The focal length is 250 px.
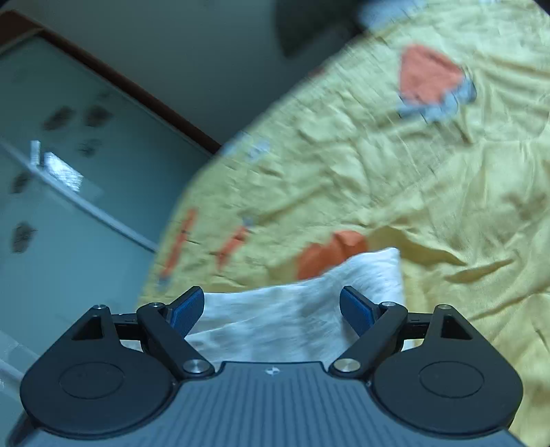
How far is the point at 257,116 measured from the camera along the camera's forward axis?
139.1 cm

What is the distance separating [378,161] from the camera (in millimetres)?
226

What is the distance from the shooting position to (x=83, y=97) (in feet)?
3.339

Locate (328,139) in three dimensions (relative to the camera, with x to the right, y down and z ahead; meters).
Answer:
(0.075, -0.119, 0.318)

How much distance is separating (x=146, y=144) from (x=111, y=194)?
404 millimetres

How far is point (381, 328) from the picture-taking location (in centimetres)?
7.3

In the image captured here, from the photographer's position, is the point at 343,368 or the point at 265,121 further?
the point at 265,121

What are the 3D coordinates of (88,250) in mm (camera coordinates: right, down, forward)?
(-720, 83, 822)

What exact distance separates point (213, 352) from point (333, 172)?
8.76 inches

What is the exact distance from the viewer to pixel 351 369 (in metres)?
0.056

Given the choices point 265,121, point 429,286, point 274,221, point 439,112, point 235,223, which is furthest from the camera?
point 265,121

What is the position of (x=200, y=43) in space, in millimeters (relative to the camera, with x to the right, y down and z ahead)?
(-372, -981, 1054)

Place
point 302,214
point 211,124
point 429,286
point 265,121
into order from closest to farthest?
1. point 429,286
2. point 302,214
3. point 265,121
4. point 211,124

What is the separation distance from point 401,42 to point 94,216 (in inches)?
45.18

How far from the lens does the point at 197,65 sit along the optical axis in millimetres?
1160

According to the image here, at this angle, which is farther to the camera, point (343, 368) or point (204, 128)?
point (204, 128)

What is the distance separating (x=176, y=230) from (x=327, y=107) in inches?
18.59

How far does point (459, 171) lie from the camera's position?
0.151 m

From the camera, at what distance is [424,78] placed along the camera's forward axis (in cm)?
22.8

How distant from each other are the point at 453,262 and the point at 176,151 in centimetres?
151.7

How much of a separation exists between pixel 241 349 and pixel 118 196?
109.9cm

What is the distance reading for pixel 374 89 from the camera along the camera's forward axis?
298mm
